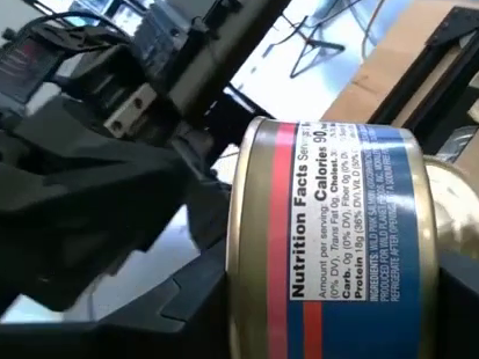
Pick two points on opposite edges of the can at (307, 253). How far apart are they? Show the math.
Actual size ~ 4.3 cm
Opposite edges: (227, 253), (435, 253)
Size in the image = 435 - 227 = 208 px
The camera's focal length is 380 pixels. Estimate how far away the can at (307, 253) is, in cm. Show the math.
Distance from the camera = focal length * actual size / size in the image = 380 * 4.3 / 208 = 7.9 cm
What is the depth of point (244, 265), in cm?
7.7
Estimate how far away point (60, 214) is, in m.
0.13
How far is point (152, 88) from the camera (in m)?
0.21
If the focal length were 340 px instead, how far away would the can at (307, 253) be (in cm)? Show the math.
Distance from the camera = focal length * actual size / size in the image = 340 * 4.3 / 208 = 7.0 cm
